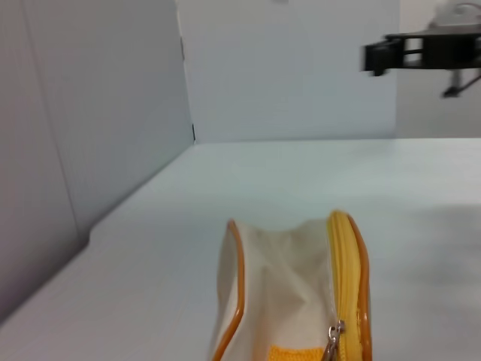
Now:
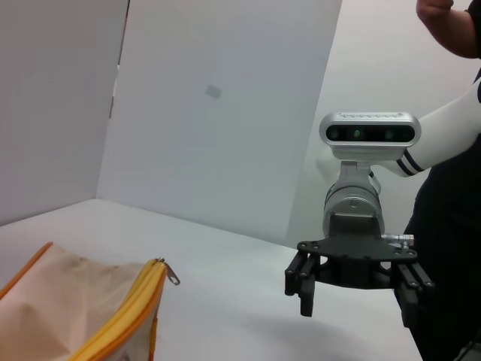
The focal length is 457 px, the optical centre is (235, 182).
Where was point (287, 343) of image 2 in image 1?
[445, 241]
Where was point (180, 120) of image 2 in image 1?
[254, 41]
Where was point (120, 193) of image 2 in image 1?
[216, 133]
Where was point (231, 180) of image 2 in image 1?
[323, 86]
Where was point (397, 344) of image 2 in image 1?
out of view
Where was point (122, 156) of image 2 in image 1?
[207, 96]
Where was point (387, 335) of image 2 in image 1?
out of view
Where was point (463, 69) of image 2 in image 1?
out of view
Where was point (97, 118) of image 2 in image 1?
[173, 66]
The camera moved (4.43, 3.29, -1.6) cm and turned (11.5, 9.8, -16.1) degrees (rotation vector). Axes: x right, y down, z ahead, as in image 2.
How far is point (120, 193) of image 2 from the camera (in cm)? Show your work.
Same point in image 1: (216, 133)
Lens distortion: small
Corrected for the turn = (216, 133) rotated by (-11.5, -9.8, 16.1) degrees = (139, 209)
Shift in x = 139 - 120 = 19 px
Pixels from centre = 139 - 235 = -96 px
Depth = (focal length * move right - pixels from centre * move ahead) / shift = (457 * 4.43 - (-96) * (-1.6)) / 19 = (2024.51 - 153.6) / 19 = 1870.91 / 19 = 98.5 cm
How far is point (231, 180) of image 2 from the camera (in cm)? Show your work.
Same point in image 1: (323, 86)
Lens distortion: small
Corrected for the turn = (323, 86) rotated by (-11.5, -9.8, 16.1) degrees = (253, 195)
Shift in x = 253 - 231 = 22 px
Pixels from centre = 253 - 235 = 18 px
Depth = (focal length * move right - pixels from centre * move ahead) / shift = (457 * 4.43 - 18 * (-1.6)) / 22 = (2024.51 - (-28.8)) / 22 = 2053.31 / 22 = 93.3 cm
